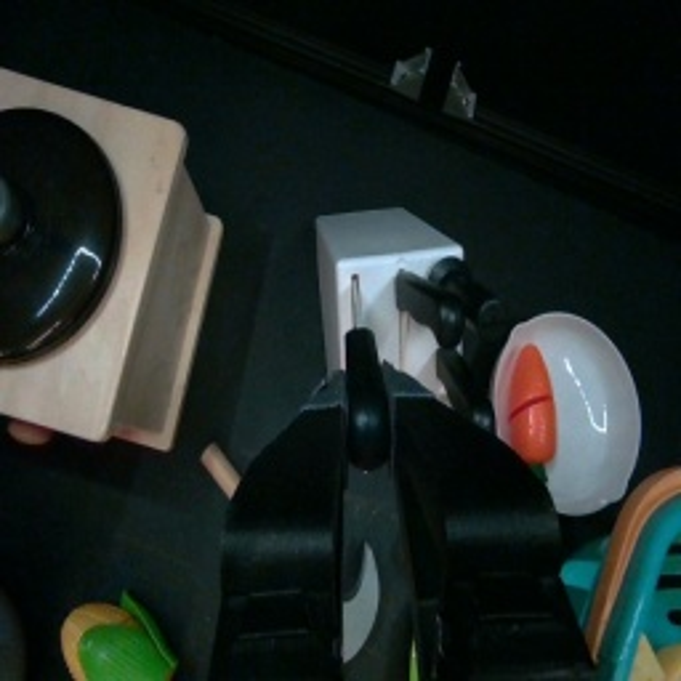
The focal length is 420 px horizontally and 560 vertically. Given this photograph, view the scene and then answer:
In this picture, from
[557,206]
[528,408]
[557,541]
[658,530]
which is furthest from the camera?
[557,206]

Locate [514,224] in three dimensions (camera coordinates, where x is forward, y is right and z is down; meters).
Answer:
(0.376, 0.156, -0.077)

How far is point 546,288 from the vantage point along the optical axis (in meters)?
0.37

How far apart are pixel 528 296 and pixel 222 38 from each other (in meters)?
0.33

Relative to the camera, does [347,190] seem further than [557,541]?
Yes

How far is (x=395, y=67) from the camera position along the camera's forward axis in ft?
1.20

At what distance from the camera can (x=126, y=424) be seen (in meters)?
0.26

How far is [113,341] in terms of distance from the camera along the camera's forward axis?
0.23 metres

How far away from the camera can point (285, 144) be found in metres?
0.38

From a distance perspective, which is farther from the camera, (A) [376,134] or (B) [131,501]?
(A) [376,134]

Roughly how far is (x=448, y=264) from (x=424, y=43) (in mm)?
195

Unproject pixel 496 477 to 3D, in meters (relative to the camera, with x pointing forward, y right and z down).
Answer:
(0.079, 0.029, 0.020)

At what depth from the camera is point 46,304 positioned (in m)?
0.22

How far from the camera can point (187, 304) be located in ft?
1.08

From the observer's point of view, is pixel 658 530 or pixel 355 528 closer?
pixel 658 530

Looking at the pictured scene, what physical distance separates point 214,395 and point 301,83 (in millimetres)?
228

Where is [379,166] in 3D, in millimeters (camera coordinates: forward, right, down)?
(379, 33, -117)

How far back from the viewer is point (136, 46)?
0.39 m

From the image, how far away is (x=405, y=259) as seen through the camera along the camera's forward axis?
0.732 feet

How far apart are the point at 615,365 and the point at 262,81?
0.36 meters

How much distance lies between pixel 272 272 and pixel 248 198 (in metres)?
0.06

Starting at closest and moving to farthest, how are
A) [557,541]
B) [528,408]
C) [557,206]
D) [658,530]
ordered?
[557,541] < [658,530] < [528,408] < [557,206]
